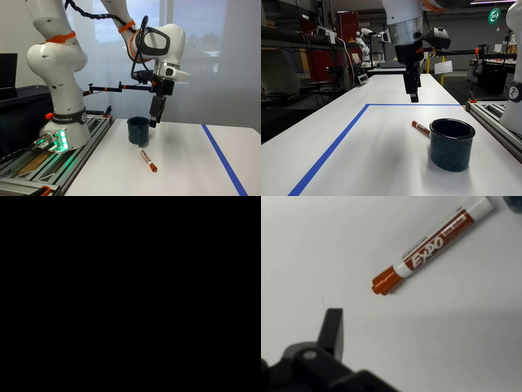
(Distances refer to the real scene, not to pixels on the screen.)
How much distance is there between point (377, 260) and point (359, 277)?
2.4 cm

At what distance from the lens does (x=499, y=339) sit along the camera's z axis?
0.305 metres

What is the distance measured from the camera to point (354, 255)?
1.032 ft

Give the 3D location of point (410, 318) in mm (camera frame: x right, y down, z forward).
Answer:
(17, 23, 318)

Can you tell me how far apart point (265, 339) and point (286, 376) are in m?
0.268

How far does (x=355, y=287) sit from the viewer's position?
12.70 inches

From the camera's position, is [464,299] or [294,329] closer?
[464,299]

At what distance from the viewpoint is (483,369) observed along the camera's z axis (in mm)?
315

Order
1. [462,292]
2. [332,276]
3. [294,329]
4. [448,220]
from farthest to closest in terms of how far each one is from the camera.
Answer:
1. [294,329]
2. [332,276]
3. [462,292]
4. [448,220]

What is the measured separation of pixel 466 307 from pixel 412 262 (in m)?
0.062

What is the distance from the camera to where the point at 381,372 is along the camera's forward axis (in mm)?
339

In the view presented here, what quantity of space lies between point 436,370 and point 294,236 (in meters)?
0.184

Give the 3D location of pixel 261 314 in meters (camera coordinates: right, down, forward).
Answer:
(-0.137, 0.022, 0.354)

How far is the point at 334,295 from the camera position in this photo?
0.329 m

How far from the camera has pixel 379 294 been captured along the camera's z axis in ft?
1.043

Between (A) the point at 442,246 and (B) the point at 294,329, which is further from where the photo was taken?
(B) the point at 294,329

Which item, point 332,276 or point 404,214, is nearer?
point 404,214

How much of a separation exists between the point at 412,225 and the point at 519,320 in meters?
0.120

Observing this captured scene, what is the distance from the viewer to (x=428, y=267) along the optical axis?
0.993ft

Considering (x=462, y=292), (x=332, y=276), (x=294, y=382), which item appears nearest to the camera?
(x=294, y=382)

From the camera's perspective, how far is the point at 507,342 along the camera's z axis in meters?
0.304

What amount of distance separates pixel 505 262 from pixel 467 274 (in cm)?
3.2

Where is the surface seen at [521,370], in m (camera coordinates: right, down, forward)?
(0.112, 0.066, 0.308)
